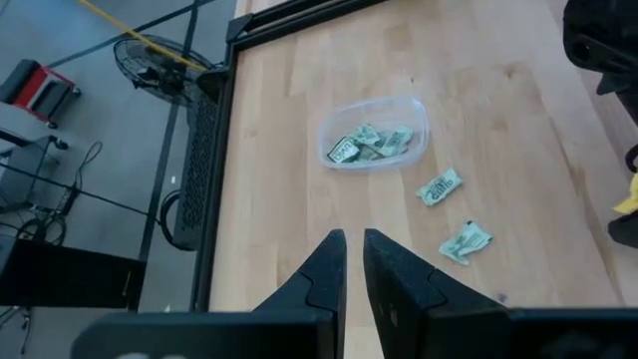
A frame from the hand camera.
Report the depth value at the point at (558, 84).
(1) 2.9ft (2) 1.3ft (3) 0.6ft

2

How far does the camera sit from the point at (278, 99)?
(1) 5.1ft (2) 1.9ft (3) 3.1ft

2

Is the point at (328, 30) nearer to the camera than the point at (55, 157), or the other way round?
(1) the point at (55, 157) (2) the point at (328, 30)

2

